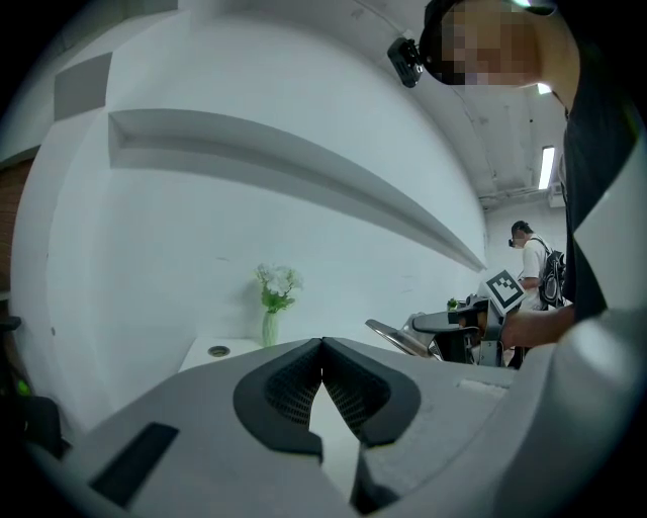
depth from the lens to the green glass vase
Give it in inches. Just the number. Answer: 18.7
